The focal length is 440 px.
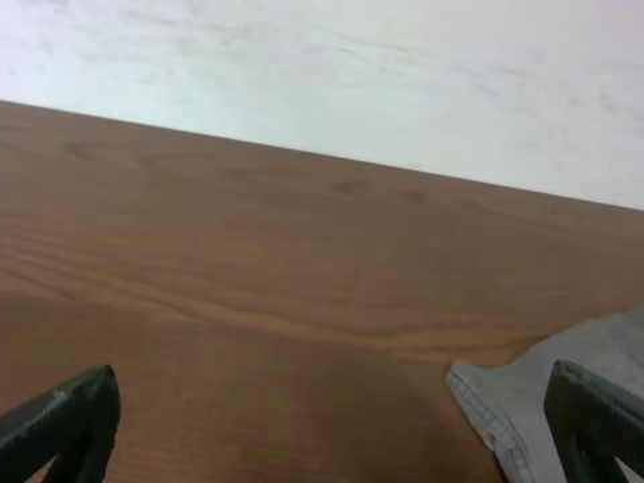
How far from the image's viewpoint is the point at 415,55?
524 mm

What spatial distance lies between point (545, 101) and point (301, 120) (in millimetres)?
314

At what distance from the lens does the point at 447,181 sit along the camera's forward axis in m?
0.592

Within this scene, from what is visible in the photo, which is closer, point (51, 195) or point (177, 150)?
point (51, 195)

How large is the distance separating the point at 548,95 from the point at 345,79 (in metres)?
0.258

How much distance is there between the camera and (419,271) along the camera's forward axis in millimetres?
412

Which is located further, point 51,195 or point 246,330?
point 51,195

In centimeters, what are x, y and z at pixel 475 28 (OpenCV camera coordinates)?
(18.1, -25.0, 50.6)

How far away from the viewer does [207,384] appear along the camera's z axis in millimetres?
282

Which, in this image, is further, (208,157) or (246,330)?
(208,157)

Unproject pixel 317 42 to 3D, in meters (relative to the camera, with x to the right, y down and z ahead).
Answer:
(-0.005, -0.240, 0.521)

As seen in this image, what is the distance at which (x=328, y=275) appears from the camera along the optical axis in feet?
1.273

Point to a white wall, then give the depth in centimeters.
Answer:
(372, 67), 53.4 centimeters

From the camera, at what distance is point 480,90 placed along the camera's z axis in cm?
54.2

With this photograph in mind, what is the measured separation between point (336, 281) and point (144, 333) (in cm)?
16.0

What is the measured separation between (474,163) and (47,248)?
0.508 m

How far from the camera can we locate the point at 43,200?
0.422 metres

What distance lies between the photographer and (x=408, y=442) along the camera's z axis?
268mm
